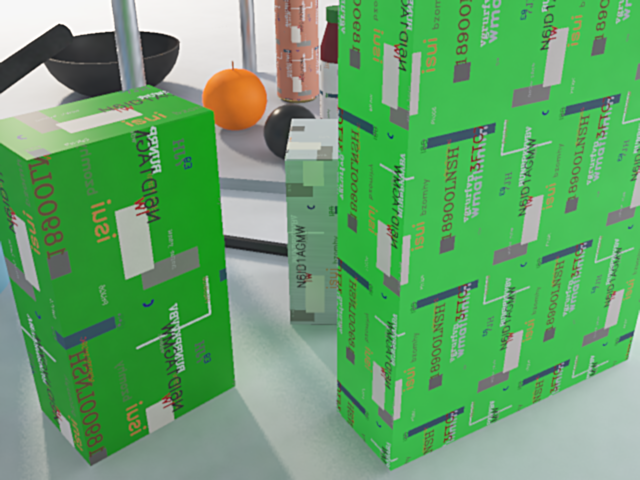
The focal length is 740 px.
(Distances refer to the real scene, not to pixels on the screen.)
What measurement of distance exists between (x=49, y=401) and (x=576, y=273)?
306 mm

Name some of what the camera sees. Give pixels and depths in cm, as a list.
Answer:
- bowl [105, 51]: 106.2 cm

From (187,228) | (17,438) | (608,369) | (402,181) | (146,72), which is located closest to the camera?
(402,181)

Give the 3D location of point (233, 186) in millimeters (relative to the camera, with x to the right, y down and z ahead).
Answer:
(-84, -52, 718)

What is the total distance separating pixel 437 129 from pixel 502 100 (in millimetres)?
36

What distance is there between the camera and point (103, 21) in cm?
140.3

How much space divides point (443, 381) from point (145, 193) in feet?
0.595

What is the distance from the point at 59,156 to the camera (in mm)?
326

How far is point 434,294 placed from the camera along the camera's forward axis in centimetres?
35.6

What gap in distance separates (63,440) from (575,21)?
34.7 cm

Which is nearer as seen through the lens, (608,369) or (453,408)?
(453,408)

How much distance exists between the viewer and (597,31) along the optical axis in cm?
33.8

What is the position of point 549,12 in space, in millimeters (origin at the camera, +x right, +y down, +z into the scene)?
(99, -98, 318)

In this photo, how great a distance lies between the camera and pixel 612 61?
0.352m

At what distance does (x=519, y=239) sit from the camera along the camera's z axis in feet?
1.219

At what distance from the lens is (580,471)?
396mm

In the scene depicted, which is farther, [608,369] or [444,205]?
[608,369]

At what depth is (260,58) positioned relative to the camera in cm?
115.5
